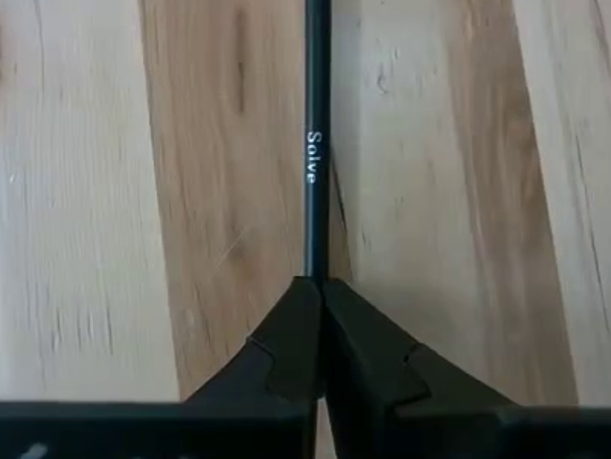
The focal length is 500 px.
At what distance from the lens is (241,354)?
7.0 centimetres

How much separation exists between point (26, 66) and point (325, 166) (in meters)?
0.080

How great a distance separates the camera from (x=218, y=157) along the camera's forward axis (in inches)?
4.49

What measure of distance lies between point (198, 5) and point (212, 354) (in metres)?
0.082

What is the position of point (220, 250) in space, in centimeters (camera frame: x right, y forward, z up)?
(-2.0, 11.3, -0.5)

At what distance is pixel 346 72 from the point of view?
112 mm

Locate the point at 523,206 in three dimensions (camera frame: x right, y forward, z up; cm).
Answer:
(4.7, 10.8, 0.5)

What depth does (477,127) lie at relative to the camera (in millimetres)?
109

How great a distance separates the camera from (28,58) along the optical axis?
4.68 inches

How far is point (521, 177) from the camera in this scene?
10.8cm

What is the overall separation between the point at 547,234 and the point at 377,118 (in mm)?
44

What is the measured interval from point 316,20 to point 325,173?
0.035 m

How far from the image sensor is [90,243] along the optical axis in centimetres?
11.6

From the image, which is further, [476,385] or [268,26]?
[268,26]

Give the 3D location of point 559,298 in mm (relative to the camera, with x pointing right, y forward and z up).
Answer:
(54, 107, -14)

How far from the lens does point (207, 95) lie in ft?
0.376

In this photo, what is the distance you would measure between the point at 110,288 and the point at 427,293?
7.3 cm

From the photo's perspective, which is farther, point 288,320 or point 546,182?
point 546,182

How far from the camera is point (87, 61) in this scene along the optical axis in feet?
0.385

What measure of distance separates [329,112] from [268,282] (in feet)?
0.134
